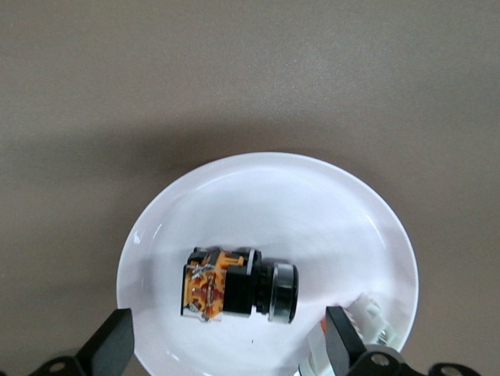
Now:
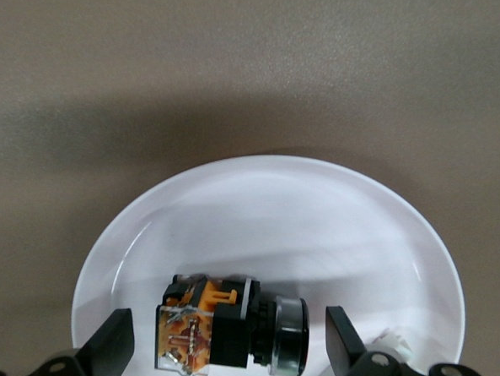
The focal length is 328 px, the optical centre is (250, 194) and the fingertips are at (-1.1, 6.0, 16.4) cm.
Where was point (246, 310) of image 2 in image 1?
[250, 269]
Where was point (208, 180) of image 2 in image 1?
[221, 172]
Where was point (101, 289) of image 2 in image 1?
[139, 257]
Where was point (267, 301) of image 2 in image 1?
[267, 266]
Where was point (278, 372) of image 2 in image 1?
[274, 318]
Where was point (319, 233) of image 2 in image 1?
[308, 215]
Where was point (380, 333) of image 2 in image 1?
[357, 297]
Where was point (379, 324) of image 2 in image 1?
[356, 289]
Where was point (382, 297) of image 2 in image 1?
[358, 269]
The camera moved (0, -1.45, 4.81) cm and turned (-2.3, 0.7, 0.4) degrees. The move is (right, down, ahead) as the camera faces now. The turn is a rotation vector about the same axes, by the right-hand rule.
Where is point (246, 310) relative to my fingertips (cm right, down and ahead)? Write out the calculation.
In image 1: (250, 269)
Lens distortion: small
With the camera's turn undone = (250, 269) rotated by (2.3, -0.7, -0.4) degrees = (246, 255)
Shift in y = 255 - 310 = -55 px
Pixels from centre = 255 - 194 = 61 px
Depth = (focal length · move down - pixels from centre · move ahead) / shift = (328 · (-1.45) - 61 · 4.81) / (-55) = (-475.6 - 293.41) / (-55) = -769.01 / (-55) = 14.0 cm
Right of the camera = (x - centre x) · depth / focal length = (246 - 250) · 14.0 / 328 = -0.2 cm
Down from the camera = (y - centre y) · depth / focal length = (310 - 194) · 14.0 / 328 = 5.0 cm
From the fingertips = (right, down, depth) - fingertips = (-0.2, 5.0, 14.0) - (-1.1, 6.0, 16.4) = (0.9, -1.0, -2.4) cm
Between the fingers? maybe
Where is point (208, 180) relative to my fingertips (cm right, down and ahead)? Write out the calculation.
In image 1: (221, 172)
Lens distortion: small
With the camera's turn undone = (221, 172) rotated by (2.3, -0.7, -0.4) degrees = (217, 159)
Shift in y = 159 - 180 = -21 px
Pixels from centre = 159 - 194 = -35 px
Depth = (focal length · move down - pixels from centre · move ahead) / shift = (328 · (-1.45) - (-35) · 4.81) / (-21) = (-475.6 - (-168.35)) / (-21) = -307.25 / (-21) = 14.6 cm
Right of the camera = (x - centre x) · depth / focal length = (208 - 250) · 14.6 / 328 = -1.9 cm
Down from the camera = (y - centre y) · depth / focal length = (180 - 194) · 14.6 / 328 = -0.6 cm
From the fingertips = (right, down, depth) - fingertips = (-1.9, -0.6, 14.6) - (-1.1, 6.0, 16.4) = (-0.8, -6.6, -1.8) cm
Between the fingers? no
